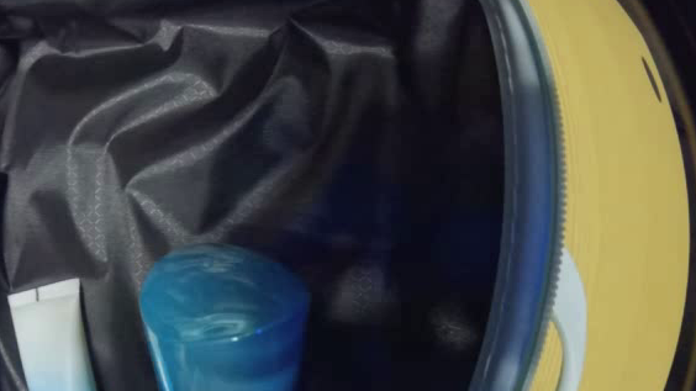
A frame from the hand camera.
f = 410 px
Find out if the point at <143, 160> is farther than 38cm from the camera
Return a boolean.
False
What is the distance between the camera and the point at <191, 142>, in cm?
~18.6cm.
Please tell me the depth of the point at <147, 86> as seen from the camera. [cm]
~19.2cm.
